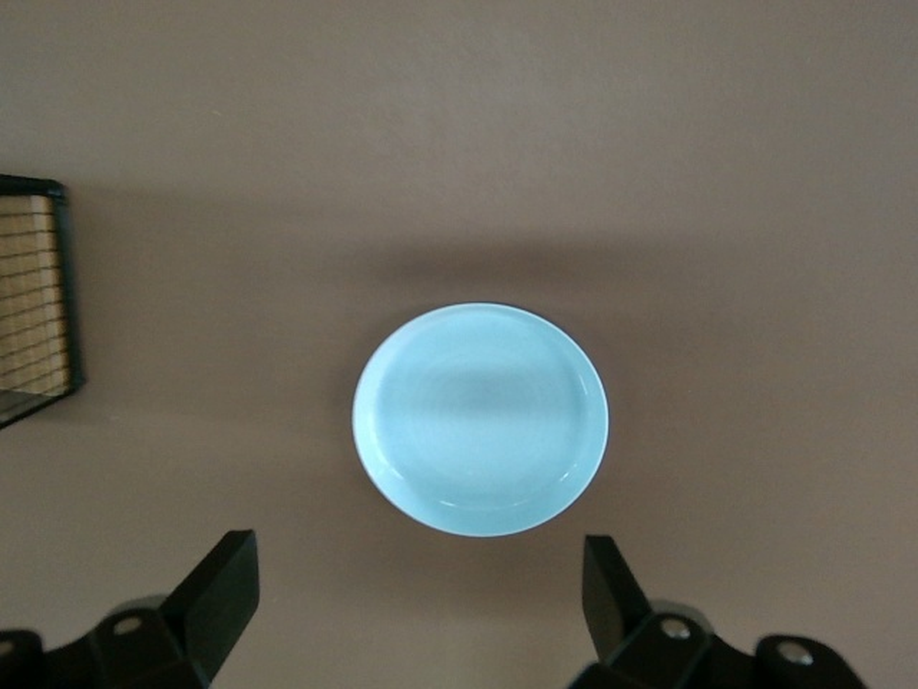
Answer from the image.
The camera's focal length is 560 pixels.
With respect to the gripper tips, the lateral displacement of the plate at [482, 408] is 2.8 centimetres to the right.
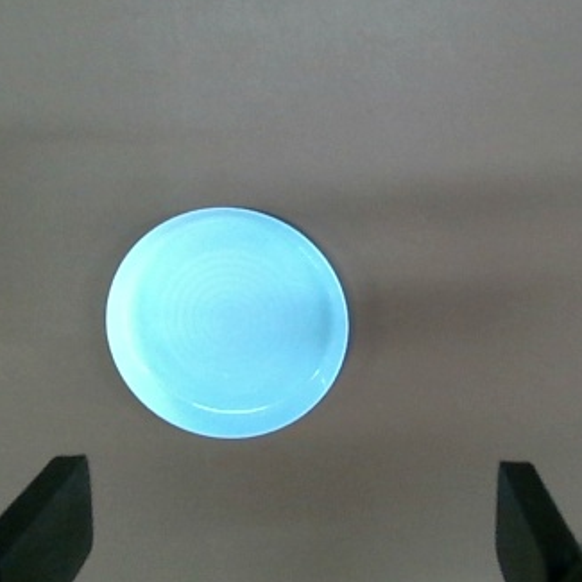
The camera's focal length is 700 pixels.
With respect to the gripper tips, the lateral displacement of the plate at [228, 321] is 7.9 centimetres to the left.
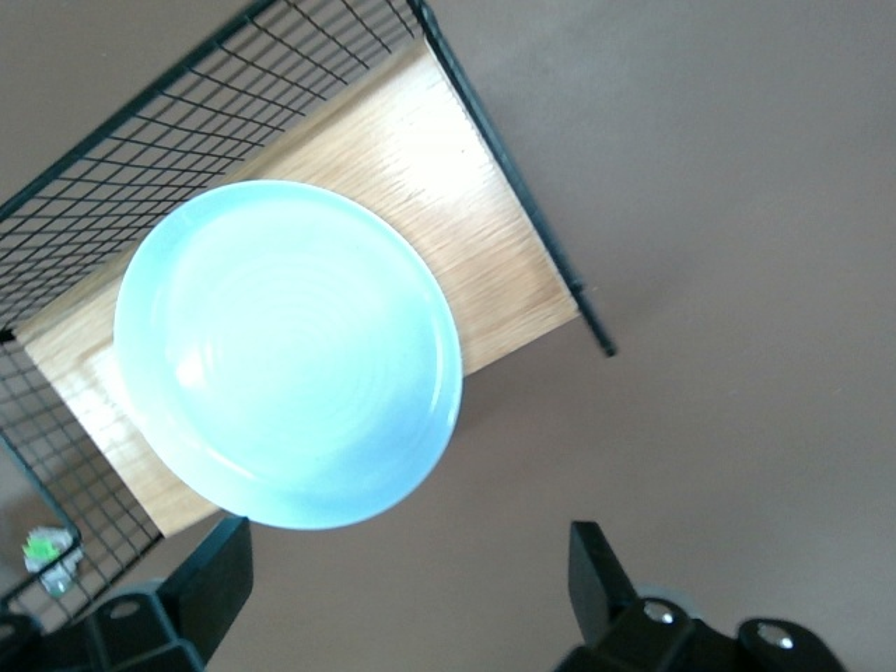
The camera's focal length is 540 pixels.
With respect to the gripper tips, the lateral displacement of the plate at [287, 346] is 7.6 centimetres to the left.
